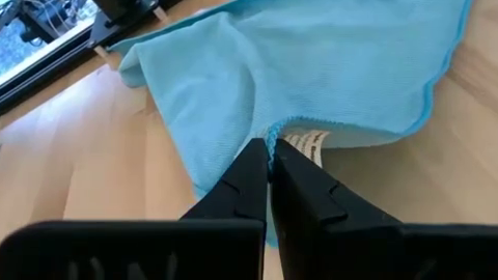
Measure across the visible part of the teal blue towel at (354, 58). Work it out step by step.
Real size ≈ 24.4 cm
Opposite edges: (161, 114), (463, 27)
Size in the image = √((463 - 161)² + (114 - 27)²) = 314 px
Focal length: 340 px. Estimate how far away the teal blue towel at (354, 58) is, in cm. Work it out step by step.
Depth = focal length · real size / size in the image = 340 · 24.4 / 314 = 26.4 cm
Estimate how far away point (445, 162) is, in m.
0.18
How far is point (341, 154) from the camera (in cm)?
21.4
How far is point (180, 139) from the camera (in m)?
0.28
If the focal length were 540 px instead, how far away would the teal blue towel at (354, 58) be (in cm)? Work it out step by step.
Depth = focal length · real size / size in the image = 540 · 24.4 / 314 = 42.0 cm
